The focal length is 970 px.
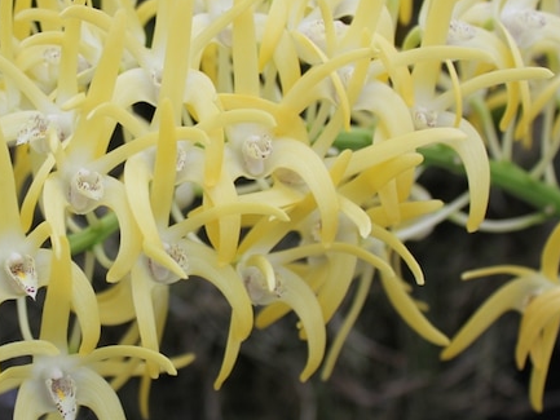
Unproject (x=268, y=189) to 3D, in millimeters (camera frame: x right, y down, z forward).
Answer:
(-3, -5, 225)

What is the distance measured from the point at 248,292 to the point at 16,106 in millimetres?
71

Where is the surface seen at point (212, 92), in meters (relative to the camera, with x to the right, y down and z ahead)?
(-0.01, -0.02, 0.20)

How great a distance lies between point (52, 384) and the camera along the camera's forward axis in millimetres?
208

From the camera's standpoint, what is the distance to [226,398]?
0.56 metres

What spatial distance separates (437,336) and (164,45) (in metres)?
0.10

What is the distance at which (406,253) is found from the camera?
21 centimetres

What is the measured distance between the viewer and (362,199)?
0.22 meters

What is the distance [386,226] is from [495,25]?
61 millimetres

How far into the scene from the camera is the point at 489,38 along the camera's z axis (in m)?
0.24

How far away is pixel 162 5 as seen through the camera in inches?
8.3

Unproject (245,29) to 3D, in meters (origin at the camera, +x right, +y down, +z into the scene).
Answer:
(-0.01, -0.04, 0.21)

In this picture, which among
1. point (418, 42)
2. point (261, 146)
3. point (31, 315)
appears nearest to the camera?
point (261, 146)

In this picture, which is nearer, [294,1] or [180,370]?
[294,1]

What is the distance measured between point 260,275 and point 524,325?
0.08 m

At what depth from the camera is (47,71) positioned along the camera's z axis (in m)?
0.23

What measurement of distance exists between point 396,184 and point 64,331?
8 cm

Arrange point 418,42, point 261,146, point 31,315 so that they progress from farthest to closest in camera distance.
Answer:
point 31,315, point 418,42, point 261,146

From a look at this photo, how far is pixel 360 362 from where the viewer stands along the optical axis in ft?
1.82

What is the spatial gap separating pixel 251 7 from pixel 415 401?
1.38ft

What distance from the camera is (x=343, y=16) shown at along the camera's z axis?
0.24m

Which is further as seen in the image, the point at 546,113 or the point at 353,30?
the point at 546,113
